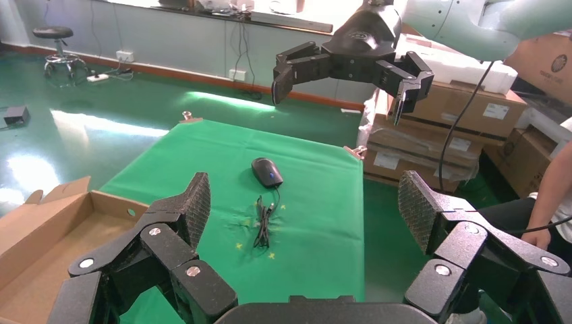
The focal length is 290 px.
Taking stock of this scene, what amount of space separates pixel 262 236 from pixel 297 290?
5.17 inches

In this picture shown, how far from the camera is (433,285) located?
8.0cm

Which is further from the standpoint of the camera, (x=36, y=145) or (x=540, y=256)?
(x=36, y=145)

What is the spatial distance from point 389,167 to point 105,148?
6.807 ft

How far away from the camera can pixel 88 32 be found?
3.333 metres

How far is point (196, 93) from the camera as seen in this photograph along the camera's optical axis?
315.2 cm

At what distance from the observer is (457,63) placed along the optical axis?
1.607m

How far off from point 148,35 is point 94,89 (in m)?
0.813

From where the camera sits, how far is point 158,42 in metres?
3.199

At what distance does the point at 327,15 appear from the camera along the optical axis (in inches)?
111.35

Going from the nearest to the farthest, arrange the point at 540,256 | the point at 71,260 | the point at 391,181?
the point at 540,256 < the point at 71,260 < the point at 391,181

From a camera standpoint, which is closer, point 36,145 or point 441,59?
point 441,59

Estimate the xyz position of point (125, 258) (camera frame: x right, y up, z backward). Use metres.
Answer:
(-0.054, -0.031, -0.098)

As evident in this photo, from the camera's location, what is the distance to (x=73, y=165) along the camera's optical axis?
200.0 cm

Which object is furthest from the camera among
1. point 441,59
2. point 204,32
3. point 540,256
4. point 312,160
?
point 204,32

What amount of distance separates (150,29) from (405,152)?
2.921 metres

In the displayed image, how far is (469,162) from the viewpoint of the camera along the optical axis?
1805mm

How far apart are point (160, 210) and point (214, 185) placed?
1.970ft

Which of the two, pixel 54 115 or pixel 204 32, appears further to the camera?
pixel 204 32

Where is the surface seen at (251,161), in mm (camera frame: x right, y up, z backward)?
(-97, 11, -801)

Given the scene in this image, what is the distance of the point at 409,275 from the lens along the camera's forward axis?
4.864 ft

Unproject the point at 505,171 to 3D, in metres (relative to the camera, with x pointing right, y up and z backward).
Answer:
(1.562, -0.039, -2.076)

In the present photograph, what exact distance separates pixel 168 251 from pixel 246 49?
3199mm
